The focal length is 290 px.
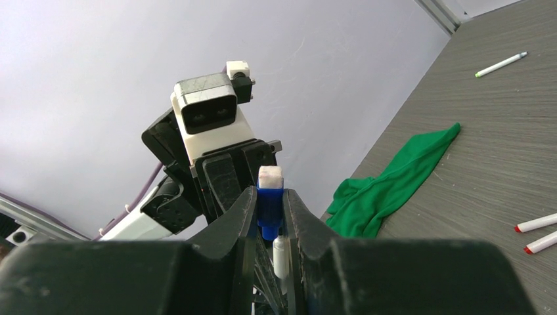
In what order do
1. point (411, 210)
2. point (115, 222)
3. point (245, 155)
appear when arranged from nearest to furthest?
point (245, 155)
point (115, 222)
point (411, 210)

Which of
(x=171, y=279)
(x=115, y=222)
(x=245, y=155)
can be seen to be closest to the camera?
(x=171, y=279)

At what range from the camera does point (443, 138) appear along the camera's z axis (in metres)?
0.511

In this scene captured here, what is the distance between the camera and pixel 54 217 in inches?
26.63

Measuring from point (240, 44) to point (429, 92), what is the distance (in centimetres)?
46.2

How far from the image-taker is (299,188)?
2.572 feet

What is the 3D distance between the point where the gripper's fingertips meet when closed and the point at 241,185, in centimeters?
7.8

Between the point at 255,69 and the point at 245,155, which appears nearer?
the point at 245,155

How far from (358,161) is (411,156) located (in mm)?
251

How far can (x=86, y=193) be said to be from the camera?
2.234ft

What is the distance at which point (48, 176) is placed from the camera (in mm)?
659

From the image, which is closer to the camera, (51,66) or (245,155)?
(245,155)

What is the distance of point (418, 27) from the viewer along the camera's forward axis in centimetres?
76.4

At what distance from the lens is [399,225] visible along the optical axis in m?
0.505

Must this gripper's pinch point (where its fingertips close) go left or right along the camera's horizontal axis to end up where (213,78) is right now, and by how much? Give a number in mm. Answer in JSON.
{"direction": "left", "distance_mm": 42}

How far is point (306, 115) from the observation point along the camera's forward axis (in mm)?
750

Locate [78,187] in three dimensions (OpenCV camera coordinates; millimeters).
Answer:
(-472, 63, 675)

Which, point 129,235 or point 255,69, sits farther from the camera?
point 255,69

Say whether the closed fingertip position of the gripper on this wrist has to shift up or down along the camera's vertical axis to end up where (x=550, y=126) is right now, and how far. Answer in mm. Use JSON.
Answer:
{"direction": "up", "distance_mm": 64}

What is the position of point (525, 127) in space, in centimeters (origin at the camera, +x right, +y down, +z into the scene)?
(36.5, -4.9, 40.9)

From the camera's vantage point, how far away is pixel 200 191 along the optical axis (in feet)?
0.785

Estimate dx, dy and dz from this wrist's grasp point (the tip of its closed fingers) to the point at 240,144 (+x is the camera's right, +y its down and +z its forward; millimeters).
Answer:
(-26, -32, 91)

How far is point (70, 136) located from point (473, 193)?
0.810m

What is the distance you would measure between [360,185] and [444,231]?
19.4 cm

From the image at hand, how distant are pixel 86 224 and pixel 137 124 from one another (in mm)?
280

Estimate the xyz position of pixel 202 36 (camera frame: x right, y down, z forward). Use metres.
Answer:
(-0.171, -0.295, 0.668)

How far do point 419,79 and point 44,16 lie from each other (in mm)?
922
